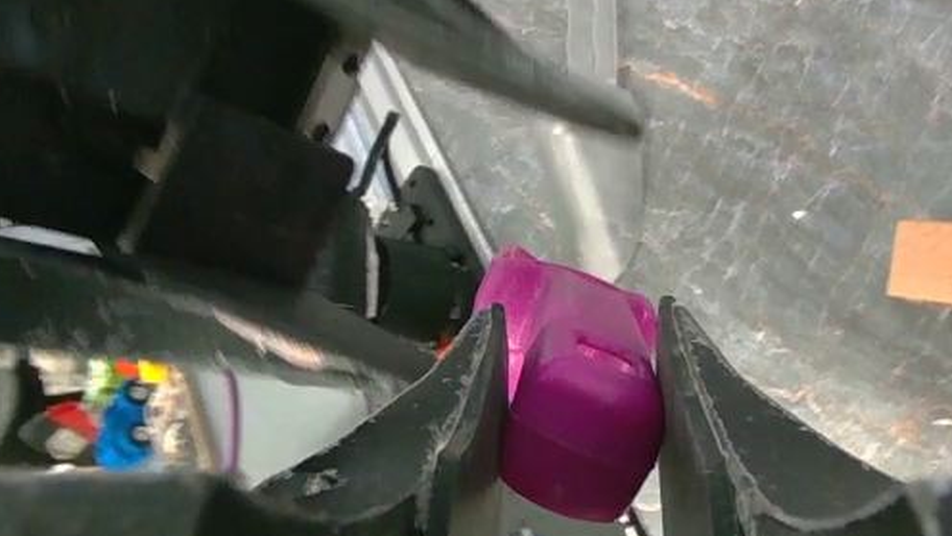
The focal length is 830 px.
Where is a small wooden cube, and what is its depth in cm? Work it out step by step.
Position in the image: (947, 254)
Opposite edges: (938, 305), (950, 221)
Size in pixels = √((950 - 938)² + (305 - 221)²) = 85 px
True size ≈ 3.1 cm
Distance = focal length · true size / size in pixels = 830 · 3.1 / 85 = 30.3 cm
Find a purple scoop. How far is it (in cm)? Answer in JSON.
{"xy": [584, 429], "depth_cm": 12.0}
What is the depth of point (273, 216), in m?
0.195
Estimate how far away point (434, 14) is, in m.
0.164
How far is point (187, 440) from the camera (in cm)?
78.4
